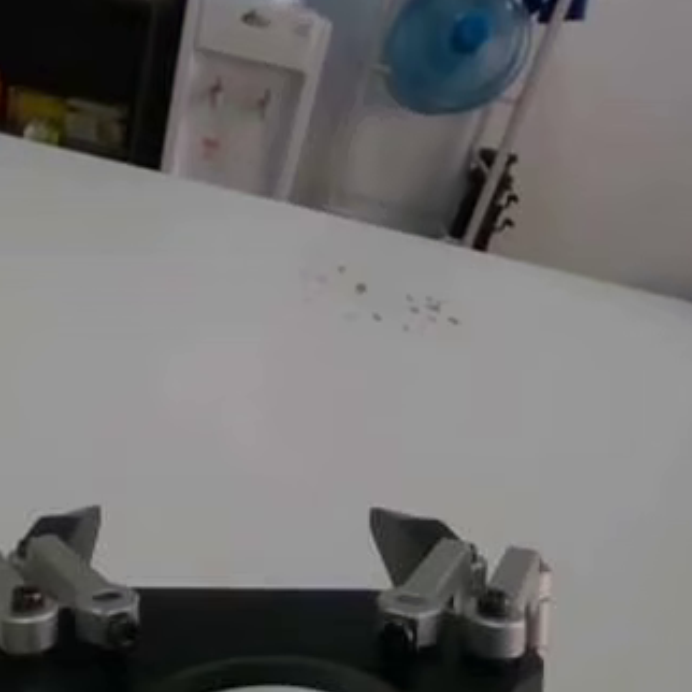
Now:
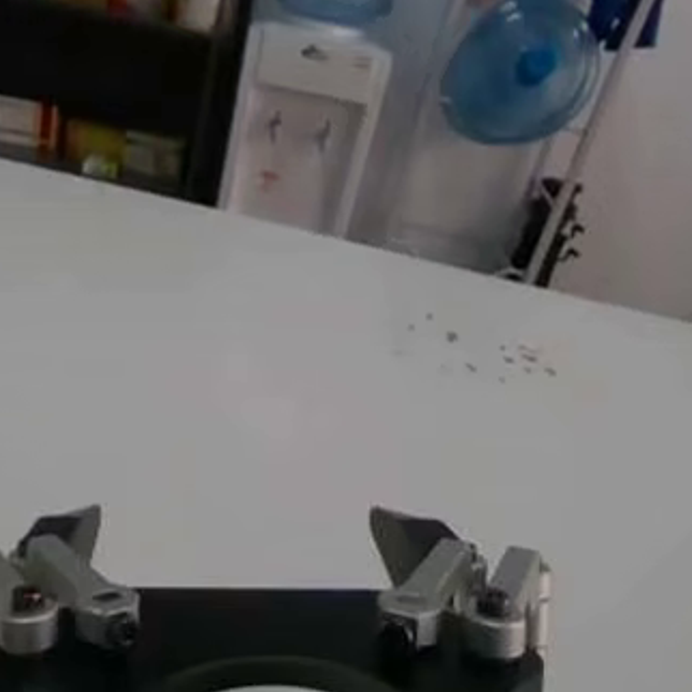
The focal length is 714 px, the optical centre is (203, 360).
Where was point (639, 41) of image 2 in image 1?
[569, 13]
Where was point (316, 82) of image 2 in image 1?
[257, 49]
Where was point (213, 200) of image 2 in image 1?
[160, 169]
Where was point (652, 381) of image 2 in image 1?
[551, 330]
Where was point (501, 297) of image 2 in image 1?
[417, 253]
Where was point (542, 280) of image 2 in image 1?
[480, 249]
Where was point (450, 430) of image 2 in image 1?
[351, 373]
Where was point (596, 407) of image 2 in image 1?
[495, 353]
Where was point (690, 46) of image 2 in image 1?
[619, 20]
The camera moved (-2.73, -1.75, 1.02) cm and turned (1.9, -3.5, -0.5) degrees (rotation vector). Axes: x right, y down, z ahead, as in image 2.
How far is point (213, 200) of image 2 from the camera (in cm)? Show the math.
Match in image 1: (160, 169)
Lens distortion: small
Corrected for the turn = (160, 169) rotated by (-1.9, 3.5, 0.5) degrees = (205, 194)
Shift in x = 205 − 213 = -8 px, too small to triangulate
Estimated depth ≈ 177.6 cm
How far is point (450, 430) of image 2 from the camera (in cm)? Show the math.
Match in image 1: (351, 373)
Lens distortion: small
Corrected for the turn = (351, 373) rotated by (-1.9, 3.5, 0.5) degrees = (397, 399)
Shift in x = 397 − 450 = -53 px
Pixels from centre = 397 − 203 = 194 px
Depth = (focal length × move right − pixels from centre × move ahead) / shift = (714 × (-2.73) − 194 × 1.02) / (-53) = (-1949.22 − 197.88) / (-53) = -2147.1 / (-53) = 40.5 cm
